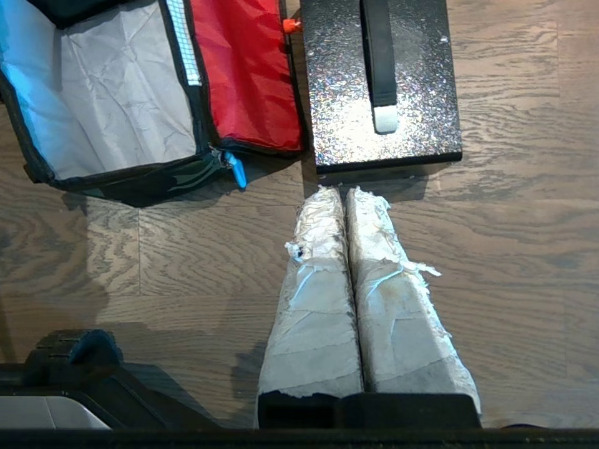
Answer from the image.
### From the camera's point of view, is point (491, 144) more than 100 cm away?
No

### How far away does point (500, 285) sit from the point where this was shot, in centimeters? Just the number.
54.5

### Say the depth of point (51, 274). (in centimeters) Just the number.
58.4

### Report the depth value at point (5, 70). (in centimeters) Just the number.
43.9

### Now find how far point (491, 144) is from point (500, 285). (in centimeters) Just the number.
19.7

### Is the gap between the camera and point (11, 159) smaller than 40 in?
Yes

